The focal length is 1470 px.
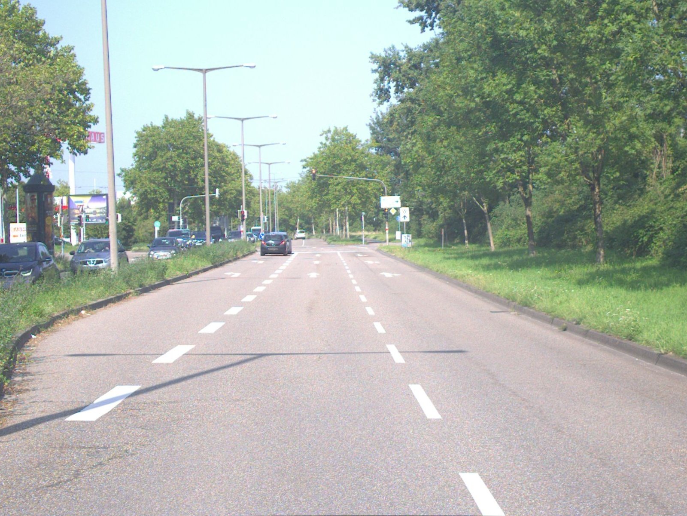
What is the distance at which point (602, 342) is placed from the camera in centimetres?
2200

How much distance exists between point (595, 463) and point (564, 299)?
759 inches

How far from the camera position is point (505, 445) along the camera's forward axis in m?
11.0

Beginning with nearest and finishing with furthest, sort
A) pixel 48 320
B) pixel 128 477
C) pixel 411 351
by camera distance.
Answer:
pixel 128 477 → pixel 411 351 → pixel 48 320

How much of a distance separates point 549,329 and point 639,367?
304 inches

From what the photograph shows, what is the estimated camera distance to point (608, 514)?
26.7 feet

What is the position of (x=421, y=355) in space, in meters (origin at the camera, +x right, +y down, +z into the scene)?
(1.03, 1.29, 19.46)

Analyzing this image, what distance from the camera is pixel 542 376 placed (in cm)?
1672

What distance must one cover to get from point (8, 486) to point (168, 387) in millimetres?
6181

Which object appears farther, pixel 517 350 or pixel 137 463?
pixel 517 350

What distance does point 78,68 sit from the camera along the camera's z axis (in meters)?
69.6

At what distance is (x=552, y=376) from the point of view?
1664 centimetres

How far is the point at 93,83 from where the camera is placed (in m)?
69.9

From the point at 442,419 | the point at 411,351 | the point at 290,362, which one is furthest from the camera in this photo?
the point at 411,351

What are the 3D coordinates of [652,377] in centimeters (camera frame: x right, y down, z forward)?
(349, 133, 1652)

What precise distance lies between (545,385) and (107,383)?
184 inches

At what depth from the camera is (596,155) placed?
4338 cm

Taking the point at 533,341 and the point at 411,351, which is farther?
the point at 533,341

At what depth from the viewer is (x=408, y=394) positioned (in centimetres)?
1456

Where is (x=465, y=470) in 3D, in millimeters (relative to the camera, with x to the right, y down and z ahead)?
(810, 1398, 9749)

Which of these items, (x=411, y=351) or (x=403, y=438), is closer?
(x=403, y=438)

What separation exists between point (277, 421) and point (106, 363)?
629 centimetres

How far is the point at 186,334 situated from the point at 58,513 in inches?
619
